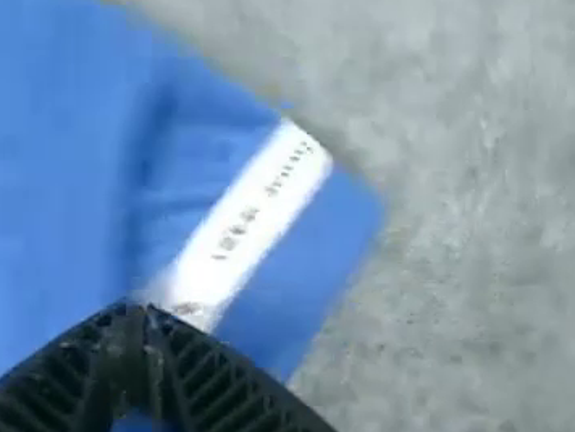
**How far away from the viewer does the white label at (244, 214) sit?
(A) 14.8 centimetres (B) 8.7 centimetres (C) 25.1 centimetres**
(A) 14.8 centimetres

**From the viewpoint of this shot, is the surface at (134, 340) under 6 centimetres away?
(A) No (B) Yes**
(A) No

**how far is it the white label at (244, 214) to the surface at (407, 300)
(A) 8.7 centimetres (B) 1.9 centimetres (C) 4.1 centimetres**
(C) 4.1 centimetres

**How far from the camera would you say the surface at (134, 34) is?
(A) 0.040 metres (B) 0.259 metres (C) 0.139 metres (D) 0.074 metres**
(C) 0.139 metres

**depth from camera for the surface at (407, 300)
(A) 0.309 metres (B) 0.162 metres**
(B) 0.162 metres

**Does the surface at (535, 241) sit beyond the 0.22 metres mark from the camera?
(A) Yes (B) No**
(B) No

